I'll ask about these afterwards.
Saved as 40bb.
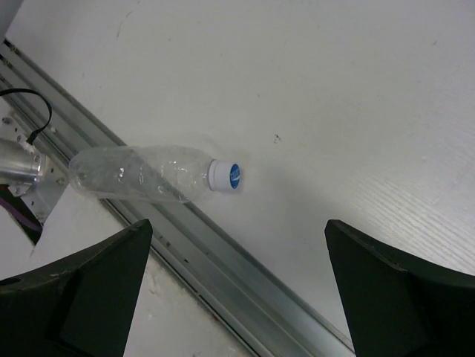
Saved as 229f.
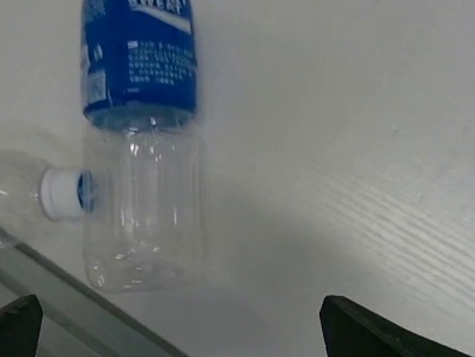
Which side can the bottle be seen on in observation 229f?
Left.
